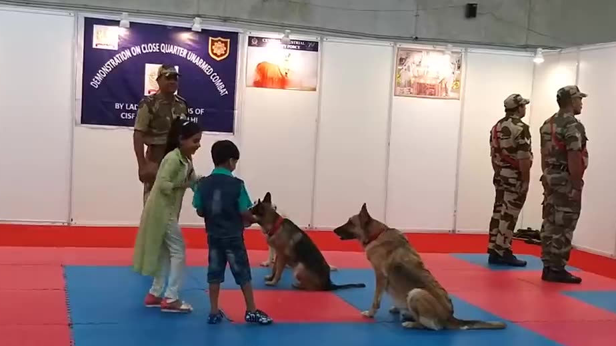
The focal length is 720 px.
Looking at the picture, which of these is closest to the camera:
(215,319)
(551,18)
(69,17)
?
(215,319)

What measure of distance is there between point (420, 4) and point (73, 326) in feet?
32.5

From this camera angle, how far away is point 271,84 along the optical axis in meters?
12.8

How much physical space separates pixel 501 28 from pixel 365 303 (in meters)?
8.51

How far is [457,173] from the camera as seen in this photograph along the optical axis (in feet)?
45.6

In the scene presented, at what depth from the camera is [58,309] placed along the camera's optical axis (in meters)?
6.48

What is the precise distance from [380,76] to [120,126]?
15.8 feet

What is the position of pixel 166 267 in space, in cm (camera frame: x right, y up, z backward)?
(-134, -90, -674)

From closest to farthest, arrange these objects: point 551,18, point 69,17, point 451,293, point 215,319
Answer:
point 215,319
point 451,293
point 69,17
point 551,18

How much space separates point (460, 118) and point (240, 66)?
4355mm

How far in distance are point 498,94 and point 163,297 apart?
9.31 meters

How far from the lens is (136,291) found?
7.41 meters

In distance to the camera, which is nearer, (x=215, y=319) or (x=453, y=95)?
(x=215, y=319)

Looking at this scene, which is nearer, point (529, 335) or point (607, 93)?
point (529, 335)

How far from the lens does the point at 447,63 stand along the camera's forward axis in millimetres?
13777

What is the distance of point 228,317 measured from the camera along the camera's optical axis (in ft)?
21.4

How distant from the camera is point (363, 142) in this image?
527 inches

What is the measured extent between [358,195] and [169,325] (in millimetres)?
7619

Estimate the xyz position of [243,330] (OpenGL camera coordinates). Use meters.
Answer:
(-0.56, -1.36, -6.12)

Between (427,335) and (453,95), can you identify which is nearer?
(427,335)

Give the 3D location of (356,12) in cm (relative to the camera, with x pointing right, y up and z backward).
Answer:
(89, 297, -1338)

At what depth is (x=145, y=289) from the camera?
7.49 m

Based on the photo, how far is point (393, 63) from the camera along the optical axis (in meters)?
13.5
